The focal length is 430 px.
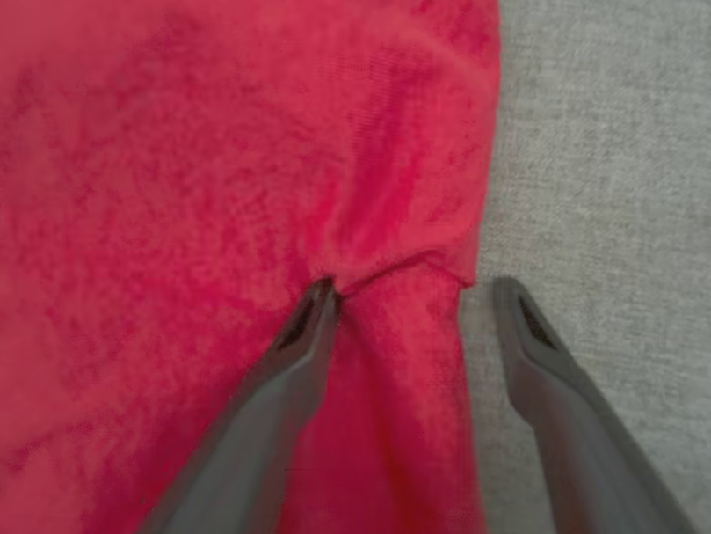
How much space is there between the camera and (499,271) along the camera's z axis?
92 millimetres

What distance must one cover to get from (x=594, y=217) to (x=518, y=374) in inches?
1.56

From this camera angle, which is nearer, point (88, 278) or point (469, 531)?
point (469, 531)

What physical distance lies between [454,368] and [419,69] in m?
0.066

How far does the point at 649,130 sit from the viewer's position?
0.091m

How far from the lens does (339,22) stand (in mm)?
104

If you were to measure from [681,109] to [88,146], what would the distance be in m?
0.141

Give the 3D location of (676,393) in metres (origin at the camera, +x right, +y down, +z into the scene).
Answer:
(0.066, 0.026, 0.084)

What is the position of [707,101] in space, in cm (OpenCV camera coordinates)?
(8.0, -3.8, 9.0)

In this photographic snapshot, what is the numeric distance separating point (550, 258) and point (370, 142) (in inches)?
1.89

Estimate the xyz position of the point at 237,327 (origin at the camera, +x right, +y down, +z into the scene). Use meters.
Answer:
(-0.026, 0.014, 0.101)

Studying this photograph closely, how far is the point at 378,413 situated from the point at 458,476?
0.020m

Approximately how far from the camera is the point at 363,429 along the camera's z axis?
0.303 feet

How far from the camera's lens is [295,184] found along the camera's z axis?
0.337ft

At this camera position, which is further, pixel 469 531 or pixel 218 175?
pixel 218 175

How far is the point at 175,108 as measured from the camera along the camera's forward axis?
4.29 inches

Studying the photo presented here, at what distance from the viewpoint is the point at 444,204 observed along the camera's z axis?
0.091m

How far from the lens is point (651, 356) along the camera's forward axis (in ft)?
0.281

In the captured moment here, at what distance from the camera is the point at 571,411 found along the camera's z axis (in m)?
0.068

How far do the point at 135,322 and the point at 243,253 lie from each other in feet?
0.097
